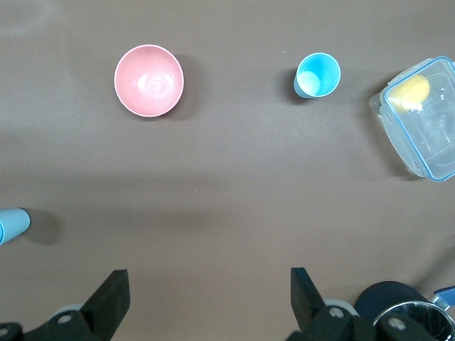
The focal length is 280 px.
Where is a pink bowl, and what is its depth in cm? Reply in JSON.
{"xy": [149, 74], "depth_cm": 55.5}
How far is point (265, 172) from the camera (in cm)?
57.9
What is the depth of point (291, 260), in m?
0.599
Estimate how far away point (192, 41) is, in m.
0.554
